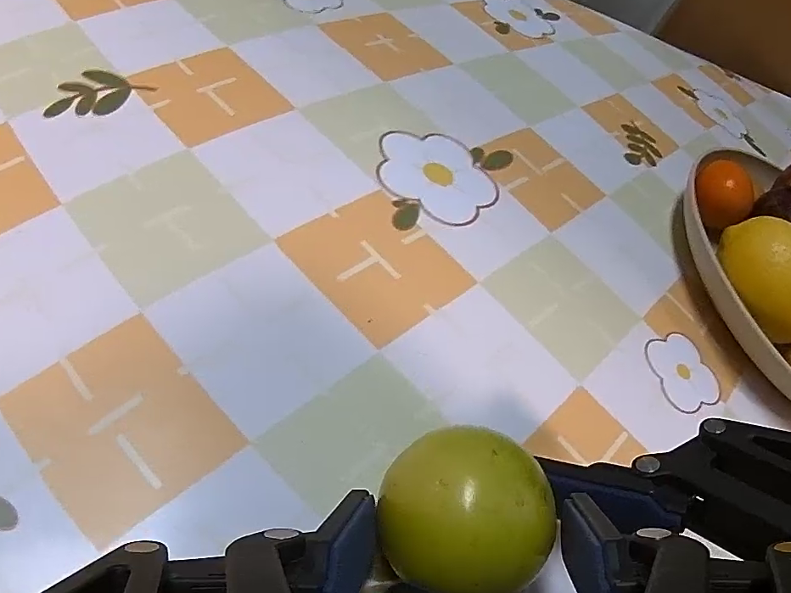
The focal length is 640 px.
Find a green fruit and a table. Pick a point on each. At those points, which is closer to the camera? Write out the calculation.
Green fruit: pixel (466, 512), depth ≈ 13.4 cm
Table: pixel (182, 205), depth ≈ 19.8 cm
Depths: 13.4 < 19.8
Closer to the camera: green fruit
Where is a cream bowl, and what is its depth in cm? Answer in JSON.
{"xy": [700, 245], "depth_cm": 27.6}
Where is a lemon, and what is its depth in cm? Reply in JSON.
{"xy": [773, 278], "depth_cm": 25.2}
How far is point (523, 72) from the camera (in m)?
0.336
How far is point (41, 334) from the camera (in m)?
0.155
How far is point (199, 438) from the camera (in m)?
0.164
